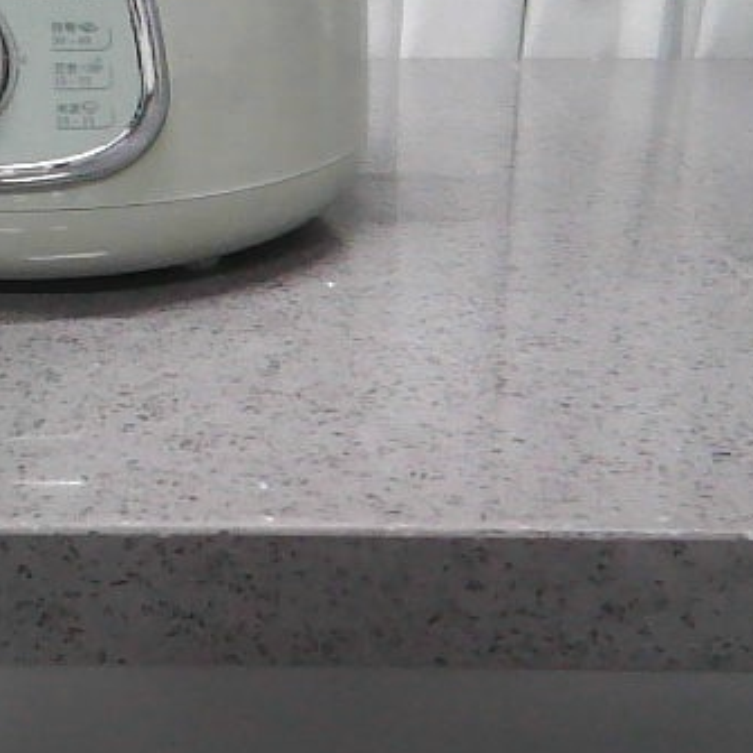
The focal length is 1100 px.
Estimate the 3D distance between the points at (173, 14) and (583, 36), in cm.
57.9
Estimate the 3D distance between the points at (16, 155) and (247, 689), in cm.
16.7
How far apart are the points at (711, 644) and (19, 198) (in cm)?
23.1
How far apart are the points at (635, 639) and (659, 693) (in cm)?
4.3
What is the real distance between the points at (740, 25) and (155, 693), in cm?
73.1
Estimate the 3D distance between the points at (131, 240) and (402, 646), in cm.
16.0
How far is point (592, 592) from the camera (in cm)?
25.7
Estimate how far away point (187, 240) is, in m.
0.363
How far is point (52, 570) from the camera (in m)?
0.255
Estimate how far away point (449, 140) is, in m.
0.852
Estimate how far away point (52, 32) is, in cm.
31.8
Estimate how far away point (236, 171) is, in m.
0.361
